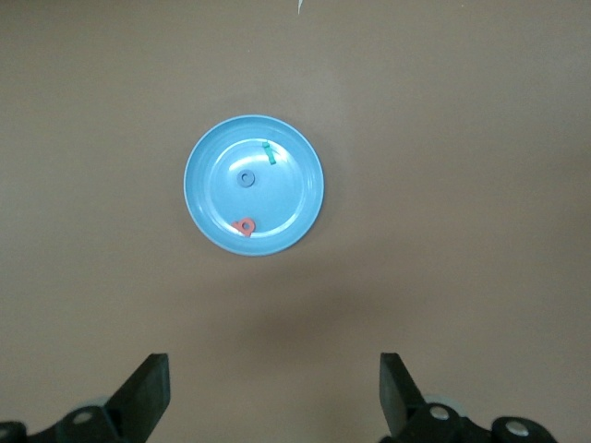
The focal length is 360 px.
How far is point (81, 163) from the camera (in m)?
0.52
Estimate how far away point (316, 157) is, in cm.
49.6
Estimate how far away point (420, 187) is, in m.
0.53
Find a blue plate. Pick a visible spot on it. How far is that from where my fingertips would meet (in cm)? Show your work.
Where the fingertips would meet: at (275, 360), depth ~ 16.4 cm
Blue plate: at (217, 185), depth ~ 52.0 cm
Ahead = object depth - fingertip depth = 52.0 - 16.4 = 35.6 cm
Right of the fingertips ~ -10.7 cm
Down from the fingertips ~ -12.1 cm
Straight-line distance = sqrt(ahead**2 + right**2 + down**2) = sqrt(35.6**2 + (-10.7)**2 + (-12.1)**2) = 39.1 cm
